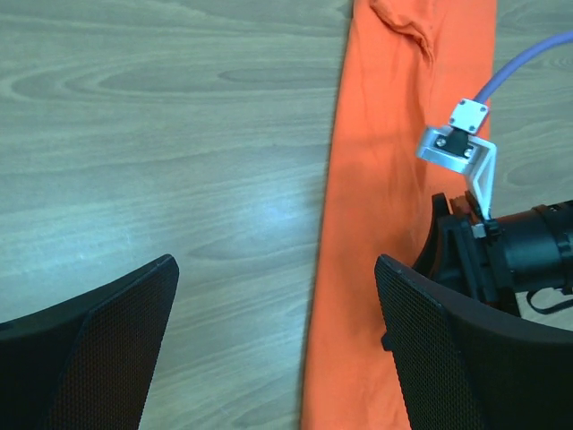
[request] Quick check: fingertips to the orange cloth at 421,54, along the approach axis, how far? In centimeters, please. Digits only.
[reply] 31.5
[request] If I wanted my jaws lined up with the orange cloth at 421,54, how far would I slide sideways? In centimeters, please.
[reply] right by 15.7
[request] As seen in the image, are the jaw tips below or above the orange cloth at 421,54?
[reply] below
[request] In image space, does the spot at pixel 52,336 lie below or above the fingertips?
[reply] below
